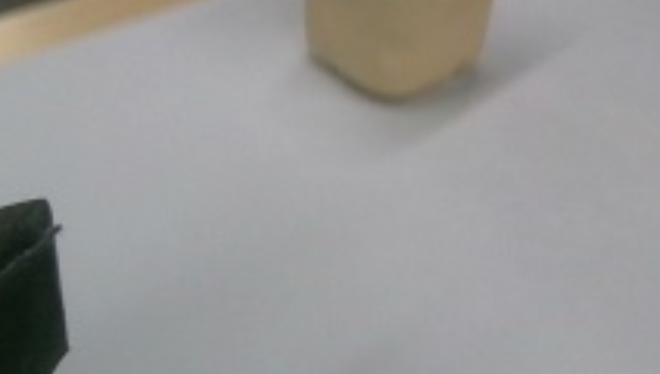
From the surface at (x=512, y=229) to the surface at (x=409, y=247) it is 5 cm.
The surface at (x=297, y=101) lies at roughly 36 cm from the camera.
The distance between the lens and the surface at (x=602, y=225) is 30 cm.
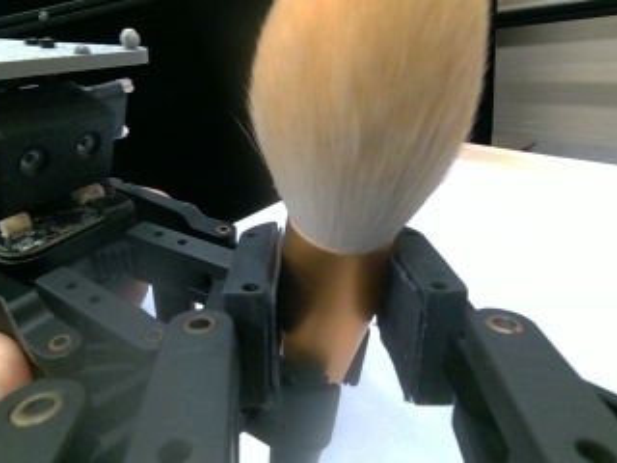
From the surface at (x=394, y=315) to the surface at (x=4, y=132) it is 11 cm.
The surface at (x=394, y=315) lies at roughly 9 cm from the camera.
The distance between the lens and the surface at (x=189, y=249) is 14 cm.
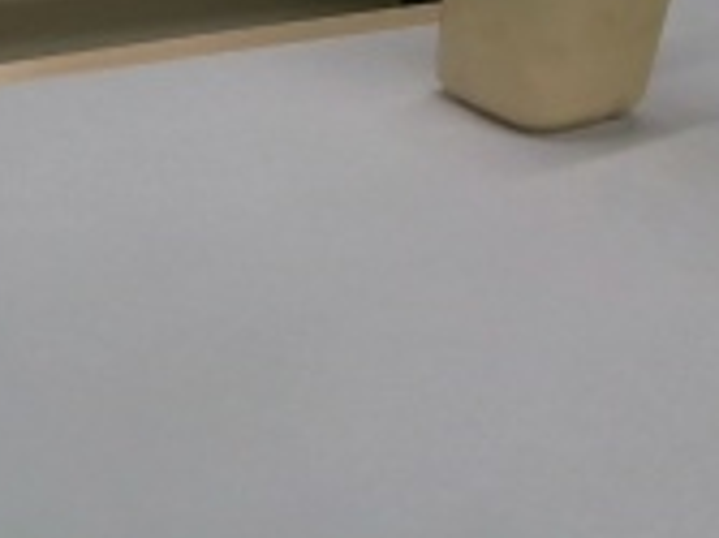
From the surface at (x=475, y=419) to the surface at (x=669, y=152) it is 23 cm.
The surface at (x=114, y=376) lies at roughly 26 cm from the camera.
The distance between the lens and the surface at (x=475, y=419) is 26 cm.
